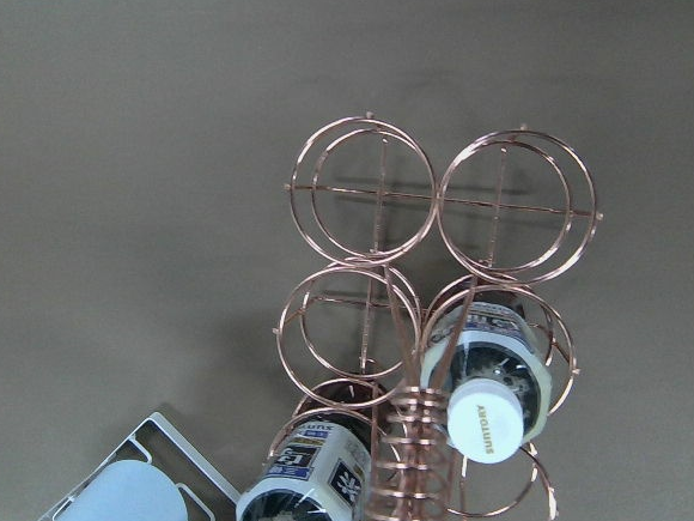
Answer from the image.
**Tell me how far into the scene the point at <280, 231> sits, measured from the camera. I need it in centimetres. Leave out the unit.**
46

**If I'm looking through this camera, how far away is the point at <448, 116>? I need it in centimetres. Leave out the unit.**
43

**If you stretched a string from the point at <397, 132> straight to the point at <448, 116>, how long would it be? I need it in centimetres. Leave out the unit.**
4

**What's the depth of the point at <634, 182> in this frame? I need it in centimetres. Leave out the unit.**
42

